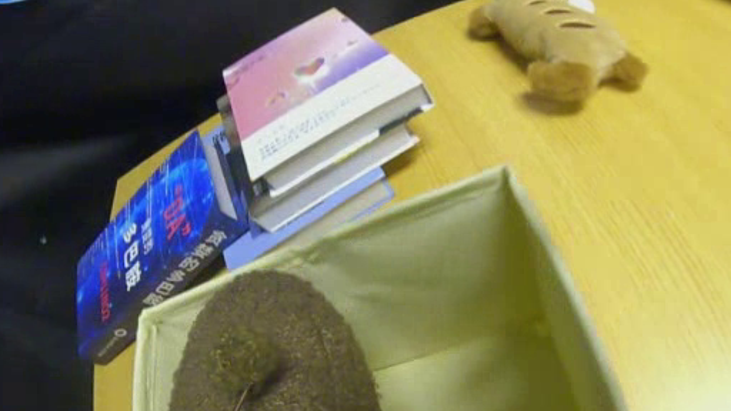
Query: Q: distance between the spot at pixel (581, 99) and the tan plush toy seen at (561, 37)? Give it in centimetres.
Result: Approximately 7.4 centimeters.
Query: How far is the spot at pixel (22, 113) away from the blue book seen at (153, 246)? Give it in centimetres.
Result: Approximately 39.8 centimeters.
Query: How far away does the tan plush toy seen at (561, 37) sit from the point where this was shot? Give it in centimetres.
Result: Approximately 39.2 centimeters.
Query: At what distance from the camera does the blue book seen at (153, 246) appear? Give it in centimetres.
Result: Approximately 46.1 centimeters.
